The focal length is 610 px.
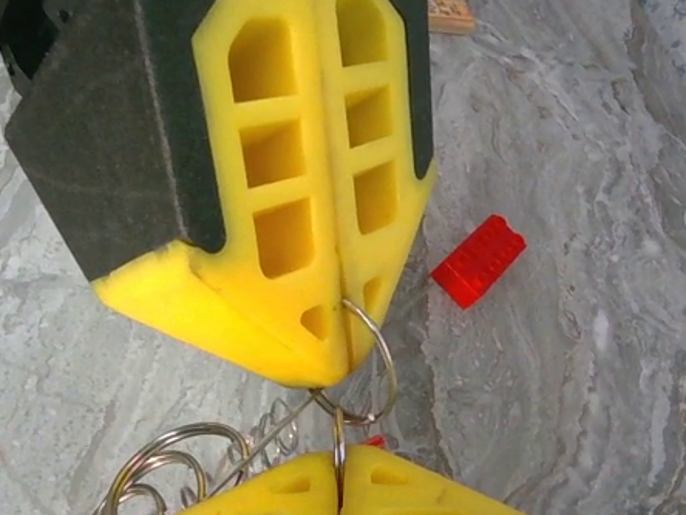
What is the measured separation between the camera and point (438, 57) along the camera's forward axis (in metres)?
0.50

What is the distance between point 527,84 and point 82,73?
0.51m

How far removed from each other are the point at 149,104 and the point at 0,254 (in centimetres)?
26.5

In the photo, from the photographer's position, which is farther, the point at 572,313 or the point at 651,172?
the point at 651,172

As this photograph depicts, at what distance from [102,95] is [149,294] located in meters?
0.03

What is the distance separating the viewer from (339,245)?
0.295 ft

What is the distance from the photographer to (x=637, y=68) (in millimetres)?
621

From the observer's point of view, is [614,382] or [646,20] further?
[646,20]

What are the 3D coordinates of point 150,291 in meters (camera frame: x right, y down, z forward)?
(-0.026, 0.005, 0.081)

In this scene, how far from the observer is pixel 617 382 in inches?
15.64

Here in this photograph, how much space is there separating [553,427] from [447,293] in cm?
10.1

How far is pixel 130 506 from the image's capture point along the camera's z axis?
256mm

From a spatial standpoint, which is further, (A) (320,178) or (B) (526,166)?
(B) (526,166)

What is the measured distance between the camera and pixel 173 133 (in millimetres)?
67

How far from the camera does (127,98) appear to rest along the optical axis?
6.9cm

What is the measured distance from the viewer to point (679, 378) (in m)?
0.42

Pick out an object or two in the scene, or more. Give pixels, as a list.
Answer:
- small thin metal ring (373,339)

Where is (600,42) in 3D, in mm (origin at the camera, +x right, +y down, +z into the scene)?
(264, -221, 619)
